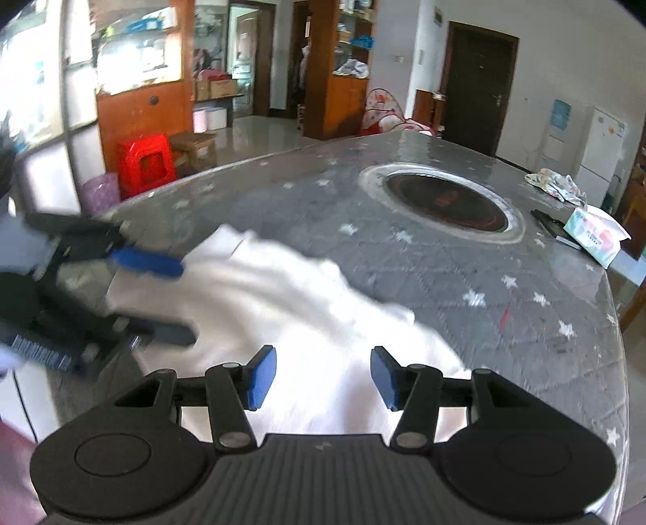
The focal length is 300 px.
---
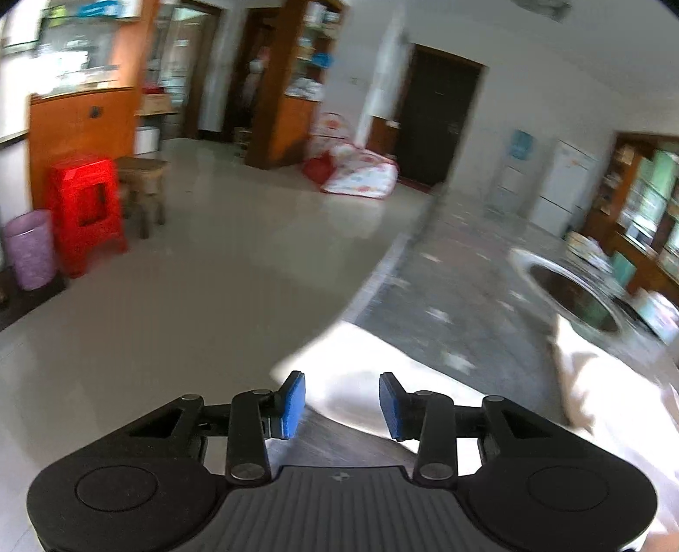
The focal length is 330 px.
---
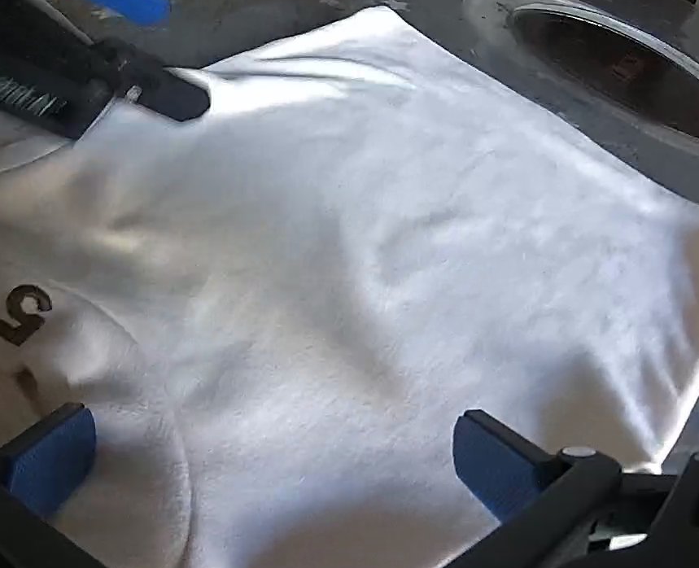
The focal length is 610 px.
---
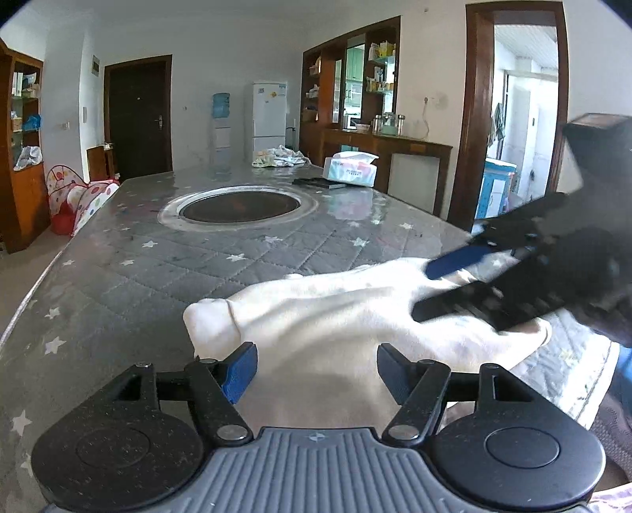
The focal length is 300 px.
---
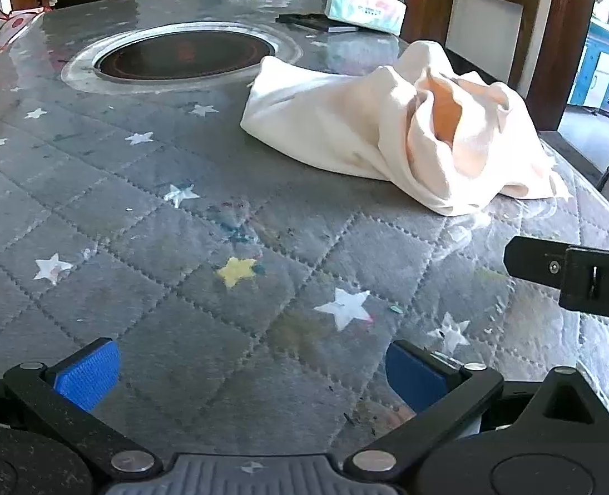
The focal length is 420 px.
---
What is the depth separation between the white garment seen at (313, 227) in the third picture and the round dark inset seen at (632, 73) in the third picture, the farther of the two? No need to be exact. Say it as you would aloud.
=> Twenty-five centimetres.
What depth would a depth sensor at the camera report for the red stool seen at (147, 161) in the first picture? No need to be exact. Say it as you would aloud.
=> One hundred fifty-one centimetres.
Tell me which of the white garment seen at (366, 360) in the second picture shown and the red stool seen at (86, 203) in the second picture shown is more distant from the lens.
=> The red stool.
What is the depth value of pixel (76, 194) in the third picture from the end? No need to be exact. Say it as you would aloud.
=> Twenty-one centimetres.
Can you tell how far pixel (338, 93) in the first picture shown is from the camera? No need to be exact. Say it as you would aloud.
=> Three hundred one centimetres.
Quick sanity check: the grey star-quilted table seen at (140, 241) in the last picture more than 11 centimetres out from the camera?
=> Yes.
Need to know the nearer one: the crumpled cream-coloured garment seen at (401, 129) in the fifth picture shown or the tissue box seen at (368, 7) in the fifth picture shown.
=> The crumpled cream-coloured garment.
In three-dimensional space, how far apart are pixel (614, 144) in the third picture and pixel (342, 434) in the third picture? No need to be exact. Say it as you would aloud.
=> Twenty-eight centimetres.
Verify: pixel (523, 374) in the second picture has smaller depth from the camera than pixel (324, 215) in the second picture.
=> Yes.
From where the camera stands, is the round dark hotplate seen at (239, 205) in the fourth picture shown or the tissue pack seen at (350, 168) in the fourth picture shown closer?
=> The round dark hotplate.
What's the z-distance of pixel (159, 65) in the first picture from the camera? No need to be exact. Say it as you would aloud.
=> One hundred fifty-two centimetres.
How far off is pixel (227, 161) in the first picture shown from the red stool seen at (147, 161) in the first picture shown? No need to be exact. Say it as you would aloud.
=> One hundred nine centimetres.
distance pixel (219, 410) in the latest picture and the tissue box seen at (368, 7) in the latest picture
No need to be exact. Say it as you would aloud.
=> Sixty-two centimetres.
